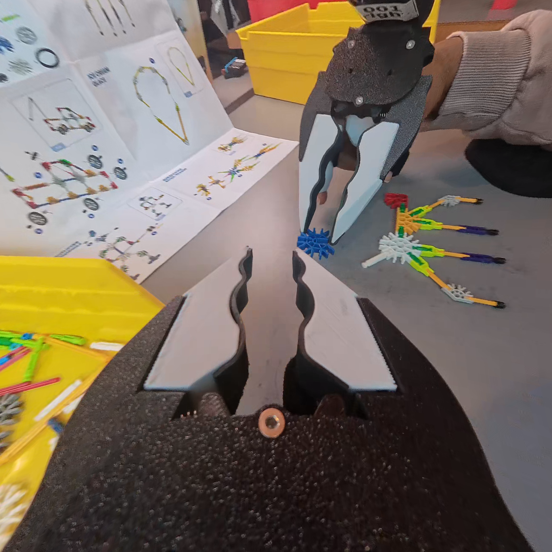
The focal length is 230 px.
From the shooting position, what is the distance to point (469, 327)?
0.597 feet

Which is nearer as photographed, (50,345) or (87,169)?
(50,345)

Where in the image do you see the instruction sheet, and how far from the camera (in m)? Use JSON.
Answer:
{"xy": [119, 119], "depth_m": 0.310}

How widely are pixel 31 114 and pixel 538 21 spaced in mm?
481

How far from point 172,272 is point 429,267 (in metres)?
0.255

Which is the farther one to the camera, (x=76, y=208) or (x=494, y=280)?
(x=76, y=208)

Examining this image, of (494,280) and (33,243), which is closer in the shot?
(494,280)

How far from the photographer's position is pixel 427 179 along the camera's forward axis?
0.943 ft

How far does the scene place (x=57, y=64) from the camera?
25.0 centimetres

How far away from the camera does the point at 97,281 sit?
13.7cm

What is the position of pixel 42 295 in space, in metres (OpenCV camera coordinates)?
(-0.158, 0.013, 0.157)

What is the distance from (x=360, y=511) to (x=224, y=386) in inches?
1.69

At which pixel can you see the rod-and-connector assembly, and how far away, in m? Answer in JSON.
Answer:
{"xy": [398, 245], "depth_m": 0.232}

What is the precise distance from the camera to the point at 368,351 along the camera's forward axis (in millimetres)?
73

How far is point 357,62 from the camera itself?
18.1 centimetres

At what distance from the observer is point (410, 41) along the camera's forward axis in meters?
0.165

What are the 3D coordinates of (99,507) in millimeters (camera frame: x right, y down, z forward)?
(-31, 40, 40)

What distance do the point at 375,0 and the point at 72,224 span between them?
1.239 feet

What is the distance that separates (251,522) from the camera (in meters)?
0.039

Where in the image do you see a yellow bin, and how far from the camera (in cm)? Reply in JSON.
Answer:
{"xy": [59, 298], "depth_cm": 15.8}
